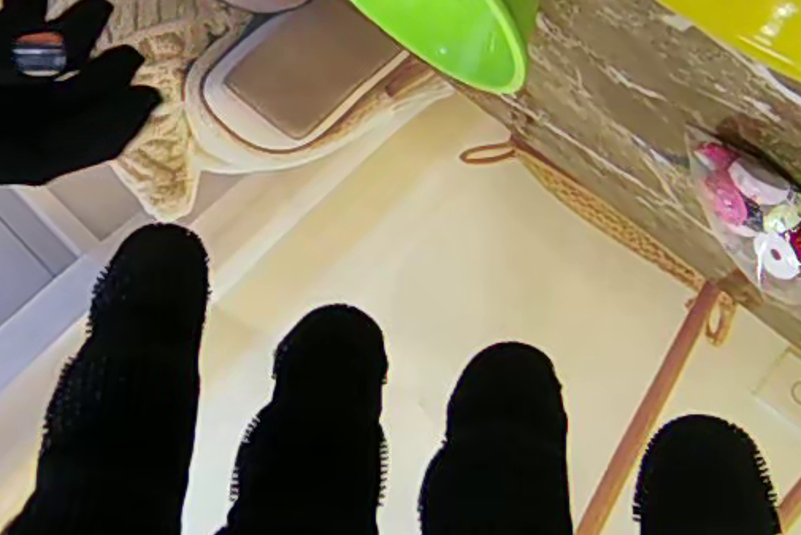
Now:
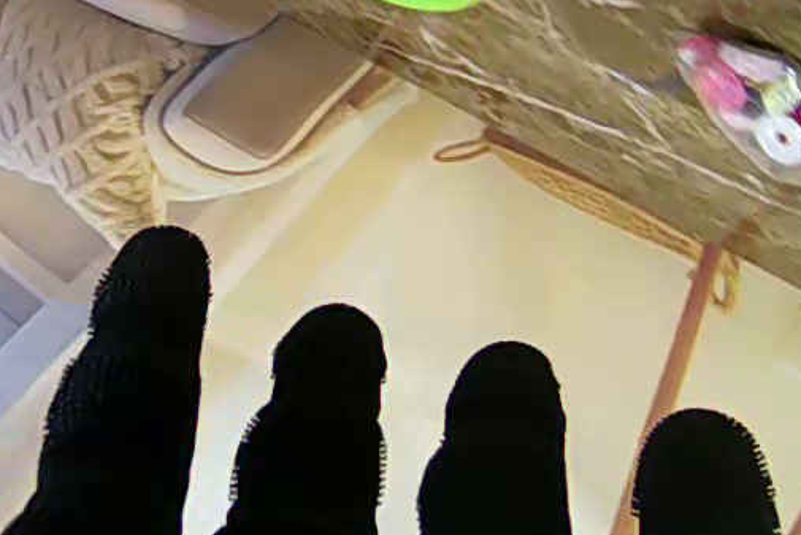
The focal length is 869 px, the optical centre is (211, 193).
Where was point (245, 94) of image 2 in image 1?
[284, 69]
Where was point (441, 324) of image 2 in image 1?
[451, 318]
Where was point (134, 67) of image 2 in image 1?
[179, 27]
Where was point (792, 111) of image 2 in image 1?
[788, 234]
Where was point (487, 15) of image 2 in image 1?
hidden
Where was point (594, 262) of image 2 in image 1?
[599, 278]
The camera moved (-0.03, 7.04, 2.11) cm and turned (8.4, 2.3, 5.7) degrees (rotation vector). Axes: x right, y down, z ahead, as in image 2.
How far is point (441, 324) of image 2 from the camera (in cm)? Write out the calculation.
Match in image 1: (451, 318)
Lens distortion: small
Corrected for the turn = (451, 318) rotated by (-8.4, -2.3, -5.7) degrees = (438, 426)
Shift in y = 426 − 324 = 102 px
Pixels from centre = 426 − 193 = 233 px
Depth = (focal length × move down − pixels from centre × move ahead) / shift = (869 × 7.04 − 233 × 2.11) / 102 = (6117.76 − 491.63) / 102 = 5626.13 / 102 = 55.2 cm
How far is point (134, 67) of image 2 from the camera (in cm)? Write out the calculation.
Match in image 1: (179, 27)
Lens distortion: small
Corrected for the turn = (179, 27) rotated by (-8.4, -2.3, -5.7) degrees = (135, 162)
Shift in y = 162 − 67 = 95 px
Pixels from centre = 162 − 193 = -31 px
Depth = (focal length × move down − pixels from centre × move ahead) / shift = (869 × 7.04 − (-31) × 2.11) / 95 = (6117.76 − (-65.41)) / 95 = 6183.17 / 95 = 65.1 cm
